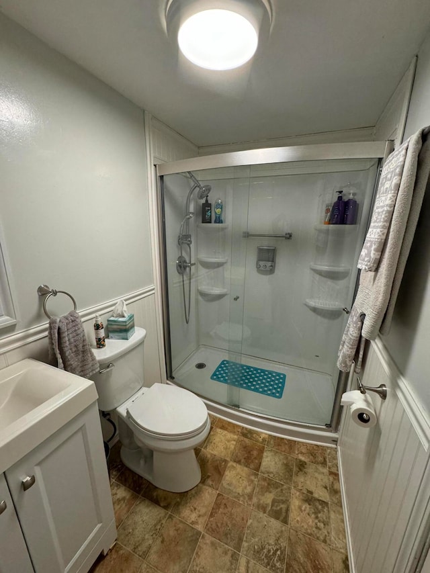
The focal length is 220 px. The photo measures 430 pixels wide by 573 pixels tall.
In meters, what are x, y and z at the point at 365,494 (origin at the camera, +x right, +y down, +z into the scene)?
(0.64, 0.89, 0.96)

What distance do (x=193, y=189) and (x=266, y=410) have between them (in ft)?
6.40

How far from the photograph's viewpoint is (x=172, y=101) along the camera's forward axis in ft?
4.64

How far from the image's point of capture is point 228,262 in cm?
218

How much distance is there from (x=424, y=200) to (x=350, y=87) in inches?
36.7

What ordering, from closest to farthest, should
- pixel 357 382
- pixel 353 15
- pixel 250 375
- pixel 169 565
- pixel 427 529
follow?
pixel 427 529 < pixel 353 15 < pixel 169 565 < pixel 357 382 < pixel 250 375

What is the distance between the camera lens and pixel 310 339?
2201mm

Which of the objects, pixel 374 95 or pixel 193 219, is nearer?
pixel 374 95

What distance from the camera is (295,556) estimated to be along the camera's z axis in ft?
3.39

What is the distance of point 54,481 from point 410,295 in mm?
1373

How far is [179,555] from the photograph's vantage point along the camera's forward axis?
104 centimetres

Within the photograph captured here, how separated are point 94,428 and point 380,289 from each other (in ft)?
3.95

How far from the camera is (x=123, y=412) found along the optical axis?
4.22 ft

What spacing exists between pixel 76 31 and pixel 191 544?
2340mm

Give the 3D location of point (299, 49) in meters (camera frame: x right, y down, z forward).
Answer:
(0.38, -1.06, 1.00)

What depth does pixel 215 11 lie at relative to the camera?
30.5 inches

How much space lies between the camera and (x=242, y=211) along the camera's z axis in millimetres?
2094

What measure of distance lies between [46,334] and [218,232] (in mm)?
1590

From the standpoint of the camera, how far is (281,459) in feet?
4.88

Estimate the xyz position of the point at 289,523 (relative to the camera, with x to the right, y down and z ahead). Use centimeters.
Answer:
(38, 122, 115)

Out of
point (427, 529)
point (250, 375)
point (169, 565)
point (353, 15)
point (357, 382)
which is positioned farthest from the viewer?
point (250, 375)

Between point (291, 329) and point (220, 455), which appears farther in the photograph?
point (291, 329)
